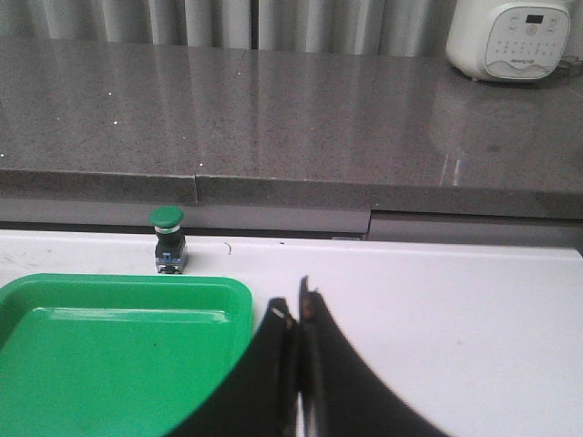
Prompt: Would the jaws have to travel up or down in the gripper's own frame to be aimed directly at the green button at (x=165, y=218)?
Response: down

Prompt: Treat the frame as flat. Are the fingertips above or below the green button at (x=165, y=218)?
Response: below

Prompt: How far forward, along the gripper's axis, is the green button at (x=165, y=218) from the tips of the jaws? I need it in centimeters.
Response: 37.1 cm

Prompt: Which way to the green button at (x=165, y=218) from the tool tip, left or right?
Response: left

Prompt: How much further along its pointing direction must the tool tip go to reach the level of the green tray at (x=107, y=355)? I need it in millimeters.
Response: 257 mm

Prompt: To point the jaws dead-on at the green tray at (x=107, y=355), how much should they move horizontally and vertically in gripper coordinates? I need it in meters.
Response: 0.178 m left, 0.214 m down

